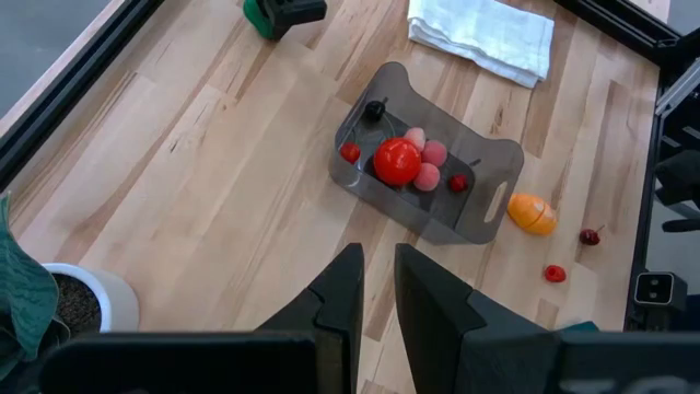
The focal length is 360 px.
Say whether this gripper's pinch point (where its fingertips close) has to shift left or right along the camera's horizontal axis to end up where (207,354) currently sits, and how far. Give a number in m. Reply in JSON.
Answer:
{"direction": "left", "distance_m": 0.024}

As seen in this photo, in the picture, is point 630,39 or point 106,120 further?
point 630,39

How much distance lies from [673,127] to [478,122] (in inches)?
20.91

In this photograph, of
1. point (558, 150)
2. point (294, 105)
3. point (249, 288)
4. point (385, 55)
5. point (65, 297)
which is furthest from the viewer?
point (558, 150)

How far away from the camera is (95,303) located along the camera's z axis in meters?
0.27

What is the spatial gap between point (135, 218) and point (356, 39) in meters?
0.35

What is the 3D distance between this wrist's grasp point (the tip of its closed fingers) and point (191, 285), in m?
0.31

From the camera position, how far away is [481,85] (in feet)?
1.71

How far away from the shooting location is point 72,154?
36.0 cm

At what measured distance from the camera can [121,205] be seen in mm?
361

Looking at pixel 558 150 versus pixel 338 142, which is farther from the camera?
pixel 558 150

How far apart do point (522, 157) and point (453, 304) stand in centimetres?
37.9

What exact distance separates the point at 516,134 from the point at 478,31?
168 mm

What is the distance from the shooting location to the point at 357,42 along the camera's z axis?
48.5 cm

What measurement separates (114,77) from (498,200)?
453 millimetres

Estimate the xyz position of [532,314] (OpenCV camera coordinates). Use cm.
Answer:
(22.8, 14.5, 44.7)

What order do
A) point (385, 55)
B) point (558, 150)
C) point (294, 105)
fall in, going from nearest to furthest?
point (294, 105)
point (385, 55)
point (558, 150)

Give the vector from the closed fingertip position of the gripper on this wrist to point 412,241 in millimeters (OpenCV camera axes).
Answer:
(63, 31, 322)

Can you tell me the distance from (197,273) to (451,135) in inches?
13.26

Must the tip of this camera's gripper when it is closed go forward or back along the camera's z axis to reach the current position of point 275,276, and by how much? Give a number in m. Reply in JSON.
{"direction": "forward", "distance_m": 0.272}

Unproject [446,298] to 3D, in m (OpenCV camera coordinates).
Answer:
(0.019, 0.019, 0.070)

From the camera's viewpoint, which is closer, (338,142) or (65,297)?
(65,297)

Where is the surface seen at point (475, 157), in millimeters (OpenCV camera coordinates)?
(160, -56, 460)

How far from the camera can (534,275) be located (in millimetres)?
462

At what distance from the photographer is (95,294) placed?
0.904ft

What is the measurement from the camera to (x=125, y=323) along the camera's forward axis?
303 millimetres

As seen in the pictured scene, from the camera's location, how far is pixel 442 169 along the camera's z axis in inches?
18.28
